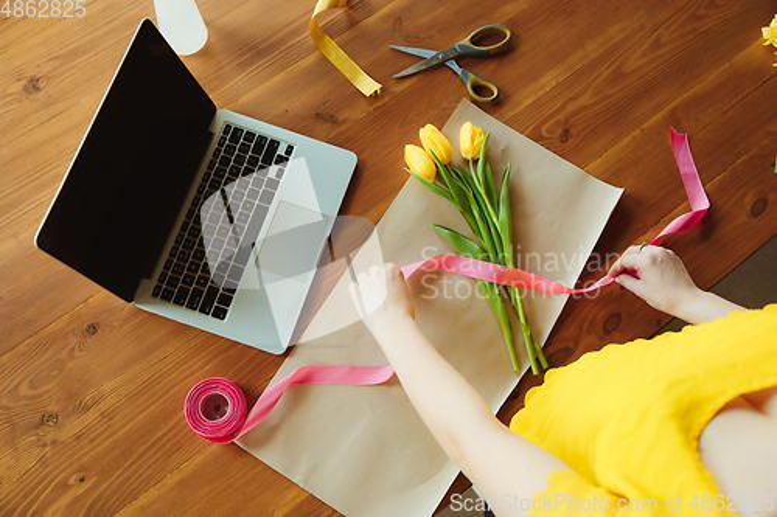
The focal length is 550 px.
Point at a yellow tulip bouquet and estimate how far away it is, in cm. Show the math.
Location: (476, 216)
Opposite edges: (432, 126), (538, 371)
Span in the image = sqrt((538 - 432)^2 + (371 - 126)^2) = 267 px
Actual span: about 36.6 cm
Depth = focal length * actual span / span in the image = 550 * 36.6 / 267 = 75.4 cm
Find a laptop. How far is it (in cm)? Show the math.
Location: (195, 204)
Opposite edges: (92, 123), (306, 291)
Span in the image = sqrt((306 - 92)^2 + (291 - 123)^2) = 272 px
Actual span: about 35.4 cm
Depth = focal length * actual span / span in the image = 550 * 35.4 / 272 = 71.6 cm
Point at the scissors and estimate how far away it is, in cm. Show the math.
Location: (462, 52)
Opposite edges: (395, 75), (504, 48)
Span in the image = sqrt((504 - 395)^2 + (75 - 48)^2) = 112 px
Actual span: about 16.0 cm
Depth = focal length * actual span / span in the image = 550 * 16.0 / 112 = 78.6 cm
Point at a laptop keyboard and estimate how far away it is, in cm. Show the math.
Location: (222, 222)
Opposite edges: (187, 308), (261, 135)
Span in the image = sqrt((261 - 187)^2 + (308 - 135)^2) = 188 px
Actual span: about 24.8 cm
Depth = focal length * actual span / span in the image = 550 * 24.8 / 188 = 72.6 cm
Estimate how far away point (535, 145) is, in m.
0.79
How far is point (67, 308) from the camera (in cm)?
74.6
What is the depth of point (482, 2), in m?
0.81
